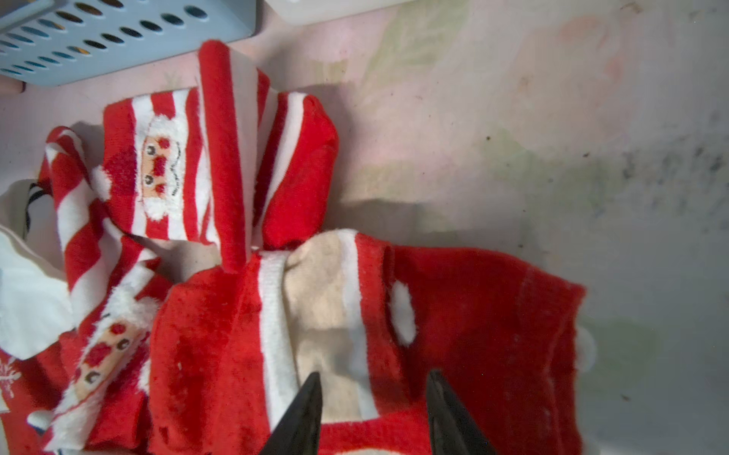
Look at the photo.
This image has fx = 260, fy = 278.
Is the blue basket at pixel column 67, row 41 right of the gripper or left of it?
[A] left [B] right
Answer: A
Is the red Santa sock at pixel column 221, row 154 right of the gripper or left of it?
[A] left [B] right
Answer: A
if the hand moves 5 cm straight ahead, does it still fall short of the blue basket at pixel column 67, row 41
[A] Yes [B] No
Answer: A
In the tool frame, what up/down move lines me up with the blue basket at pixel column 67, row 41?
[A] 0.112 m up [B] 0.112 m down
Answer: A
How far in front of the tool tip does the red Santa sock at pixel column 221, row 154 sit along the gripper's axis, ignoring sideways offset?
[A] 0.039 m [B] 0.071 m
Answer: A
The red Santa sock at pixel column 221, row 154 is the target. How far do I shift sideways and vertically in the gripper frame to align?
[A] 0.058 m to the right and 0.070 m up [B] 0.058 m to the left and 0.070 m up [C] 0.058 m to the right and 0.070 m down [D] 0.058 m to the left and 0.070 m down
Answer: B
